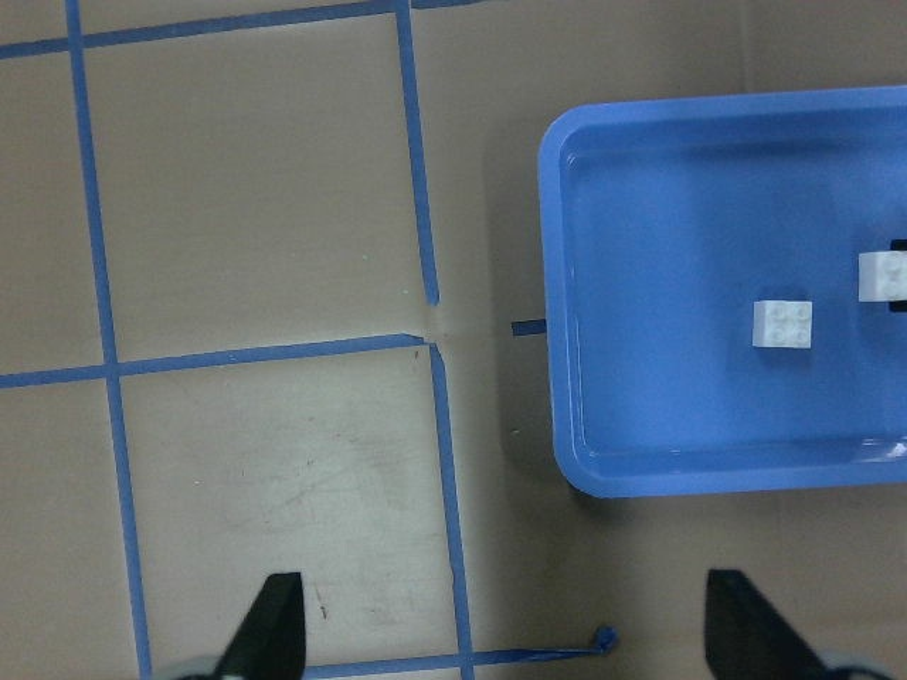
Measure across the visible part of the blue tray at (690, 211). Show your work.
True size ≈ 26.3 cm
Edges: (721, 98), (742, 488)
Apparent size = √((742 - 721)² + (488 - 98)²) = 391 px
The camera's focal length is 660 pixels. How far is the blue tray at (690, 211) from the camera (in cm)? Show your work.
Depth = focal length × true size / apparent size = 660 × 26.3 / 391 = 44.4 cm
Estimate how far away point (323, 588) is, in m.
0.49
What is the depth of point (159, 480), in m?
0.49
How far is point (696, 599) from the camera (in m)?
0.48
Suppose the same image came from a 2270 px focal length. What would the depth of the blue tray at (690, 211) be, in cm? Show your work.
Depth = focal length × true size / apparent size = 2270 × 26.3 / 391 = 152.7 cm
